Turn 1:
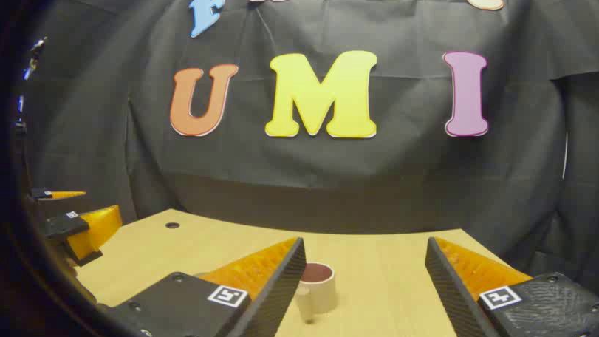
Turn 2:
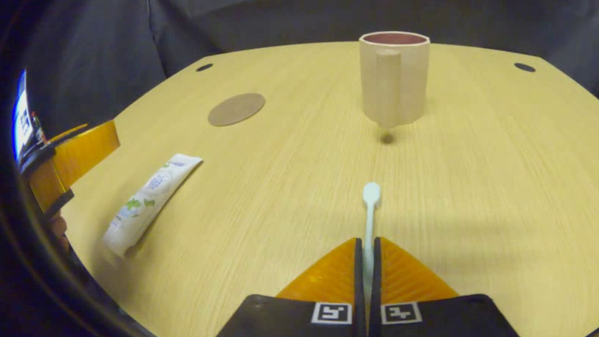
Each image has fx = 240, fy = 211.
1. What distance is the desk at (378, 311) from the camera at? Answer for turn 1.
Roughly 348 mm
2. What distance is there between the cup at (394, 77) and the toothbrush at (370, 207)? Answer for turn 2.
Roughly 121 mm
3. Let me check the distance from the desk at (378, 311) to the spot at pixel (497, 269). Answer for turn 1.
Roughly 365 mm
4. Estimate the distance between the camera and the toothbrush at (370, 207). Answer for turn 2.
Roughly 165 mm
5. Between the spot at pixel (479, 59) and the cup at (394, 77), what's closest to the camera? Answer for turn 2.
The cup at (394, 77)
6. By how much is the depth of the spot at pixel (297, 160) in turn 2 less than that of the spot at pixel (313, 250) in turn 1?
385 mm
